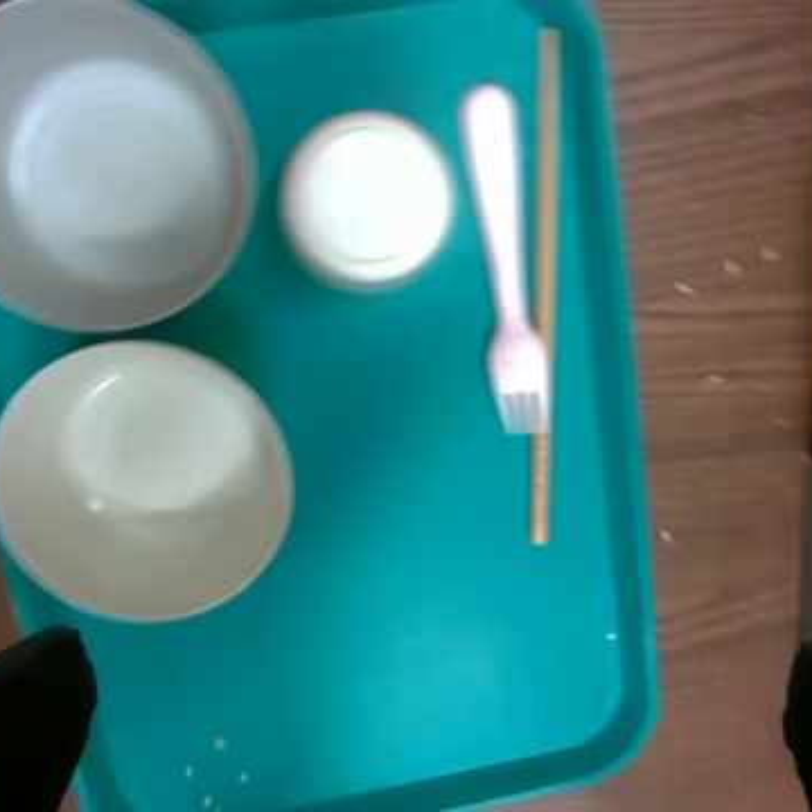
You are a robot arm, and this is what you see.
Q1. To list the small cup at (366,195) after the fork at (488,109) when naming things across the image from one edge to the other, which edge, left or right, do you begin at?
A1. Right.

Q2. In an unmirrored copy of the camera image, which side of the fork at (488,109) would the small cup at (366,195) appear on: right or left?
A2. Left.

